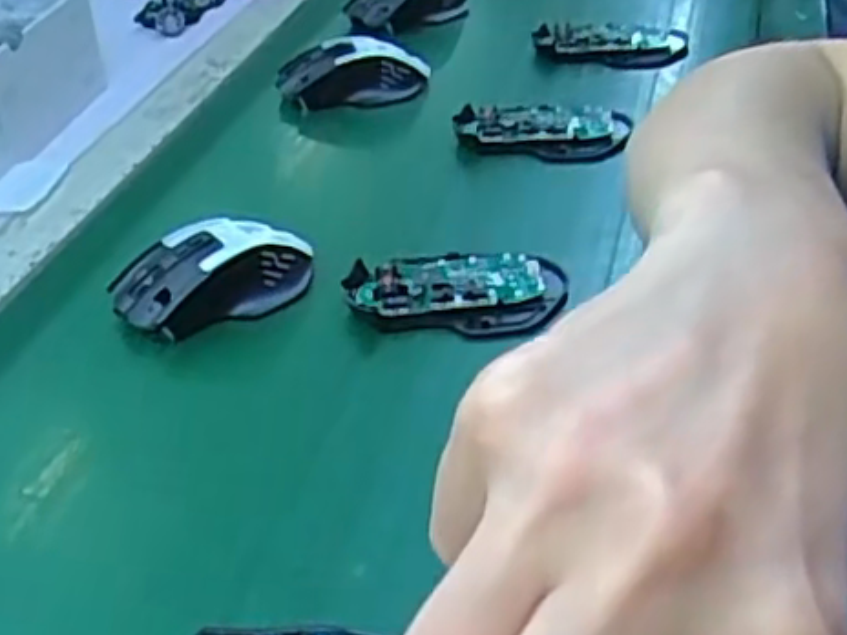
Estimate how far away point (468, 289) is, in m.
0.579
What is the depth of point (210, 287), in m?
0.594
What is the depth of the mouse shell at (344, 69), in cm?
83.8
